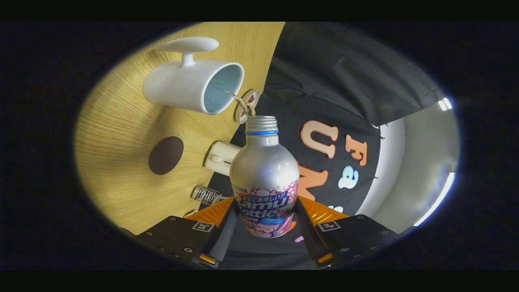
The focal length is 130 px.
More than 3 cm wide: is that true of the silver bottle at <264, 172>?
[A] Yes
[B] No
A
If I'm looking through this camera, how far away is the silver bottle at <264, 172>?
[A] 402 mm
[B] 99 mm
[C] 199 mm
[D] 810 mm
B
